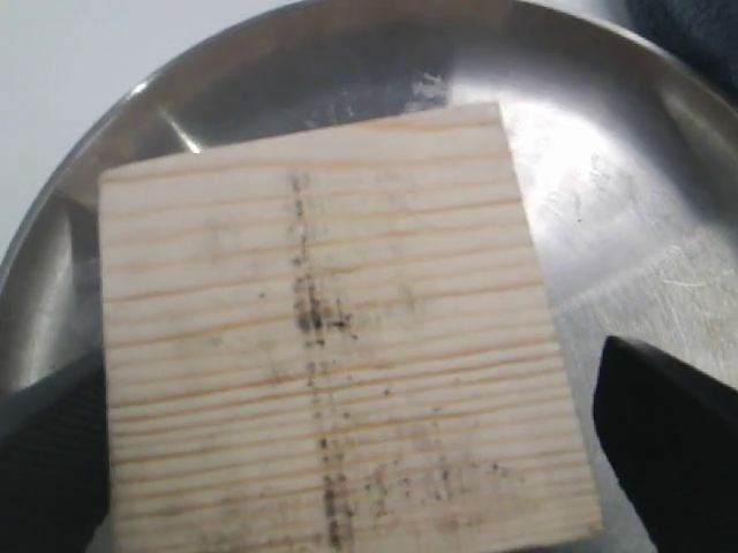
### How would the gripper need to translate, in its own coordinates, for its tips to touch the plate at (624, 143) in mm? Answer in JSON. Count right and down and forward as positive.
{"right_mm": 84, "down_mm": -39, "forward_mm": 89}

